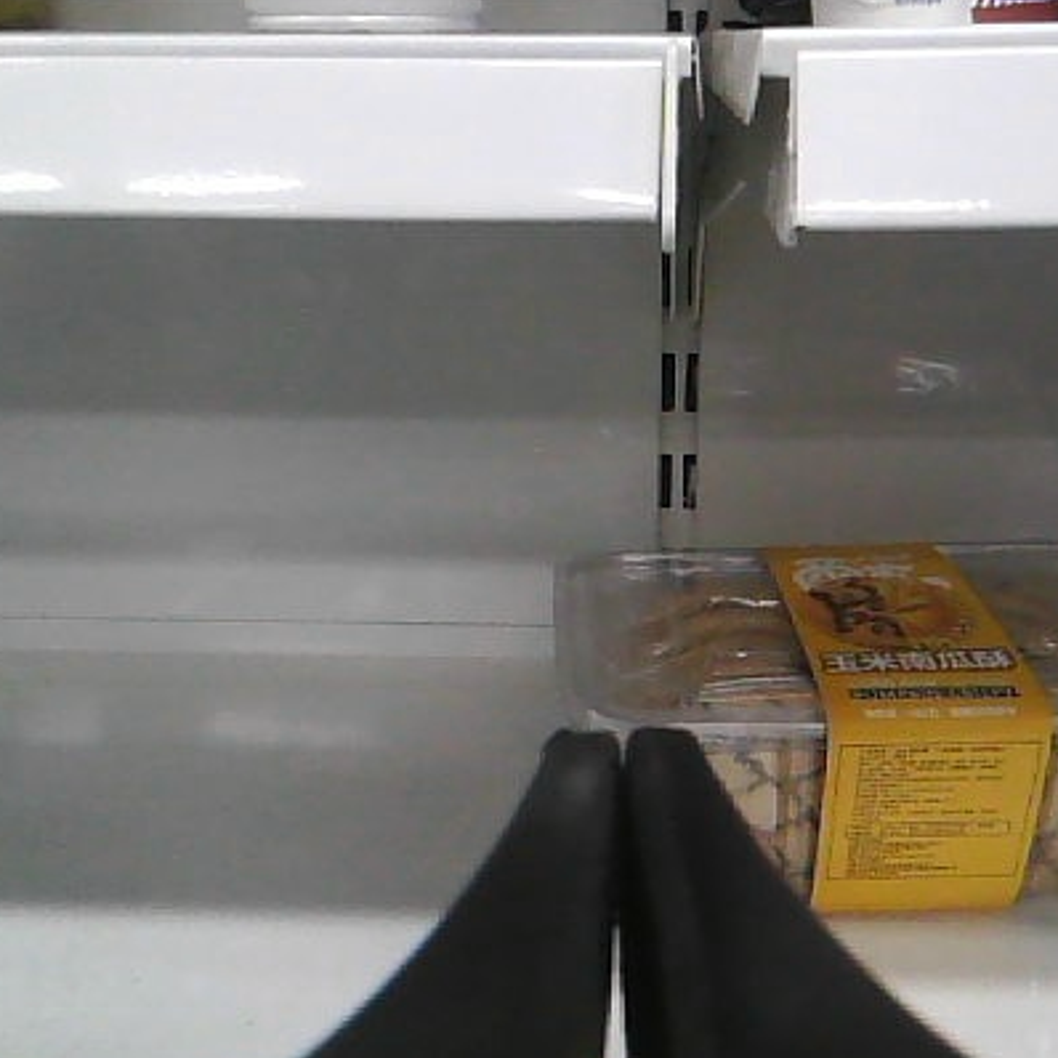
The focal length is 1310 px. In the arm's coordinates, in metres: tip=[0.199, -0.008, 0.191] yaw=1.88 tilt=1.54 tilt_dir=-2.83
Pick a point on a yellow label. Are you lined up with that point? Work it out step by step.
Yellow label: pixel (913, 729)
Spot straight below the gripper: below the picture
Offset right in the picture ≈ 0.098 m
Offset up in the picture ≈ 0.256 m
Picture right, in the arm's axes = (cos(yaw), sin(yaw)) = (cos(1.88), sin(1.88)) = (-0.304, 0.953)
Picture up, in the arm's axes = (-sin(yaw), cos(yaw)) = (-0.953, -0.304)
Move = offset right · picture right + offset up · picture up = 0.098 · (-0.304, 0.953) + 0.256 · (-0.953, -0.304) = (-0.274, 0.016) m
New position = tip + move = (0.199, -0.008) + (-0.274, 0.016) = (-0.075, 0.008) m
Distance to move = √((-0.274)² + 0.016²) = 0.274 m
Lined up (within 0.02 m)? 0.274 ≥ 0.02, so no
